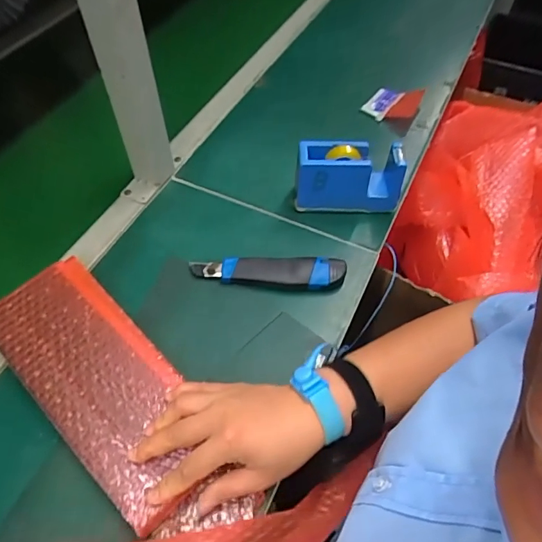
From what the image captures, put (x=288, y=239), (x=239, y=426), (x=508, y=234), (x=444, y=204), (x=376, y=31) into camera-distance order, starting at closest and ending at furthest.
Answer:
(x=239, y=426) → (x=288, y=239) → (x=508, y=234) → (x=444, y=204) → (x=376, y=31)

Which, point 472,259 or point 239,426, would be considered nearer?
point 239,426

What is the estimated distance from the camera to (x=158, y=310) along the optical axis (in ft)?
1.734

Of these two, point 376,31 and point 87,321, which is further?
point 376,31

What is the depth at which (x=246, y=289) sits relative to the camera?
52.7 cm

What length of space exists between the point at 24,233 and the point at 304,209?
589 millimetres

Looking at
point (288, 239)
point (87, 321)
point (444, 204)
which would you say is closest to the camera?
point (87, 321)

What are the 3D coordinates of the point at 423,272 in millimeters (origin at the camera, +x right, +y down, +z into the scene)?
(289, 3, 874)

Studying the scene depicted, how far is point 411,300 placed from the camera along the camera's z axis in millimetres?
738

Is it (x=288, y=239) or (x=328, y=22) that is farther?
(x=328, y=22)

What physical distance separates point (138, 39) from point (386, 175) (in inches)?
13.21

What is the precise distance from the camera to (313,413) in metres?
0.391

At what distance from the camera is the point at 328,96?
1051mm

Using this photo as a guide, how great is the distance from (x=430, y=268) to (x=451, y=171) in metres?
0.197

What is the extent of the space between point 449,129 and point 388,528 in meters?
0.794

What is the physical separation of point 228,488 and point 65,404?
6.80 inches

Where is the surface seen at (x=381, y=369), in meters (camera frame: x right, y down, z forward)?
(0.103, 0.092, 0.431)

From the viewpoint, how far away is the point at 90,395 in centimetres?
43.4

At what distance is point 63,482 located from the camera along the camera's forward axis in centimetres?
41.9

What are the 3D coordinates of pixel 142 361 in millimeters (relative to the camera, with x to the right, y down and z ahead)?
(-126, 89, 453)

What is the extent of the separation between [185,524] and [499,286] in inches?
22.11

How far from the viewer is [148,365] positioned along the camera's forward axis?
1.478ft

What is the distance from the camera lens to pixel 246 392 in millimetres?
406
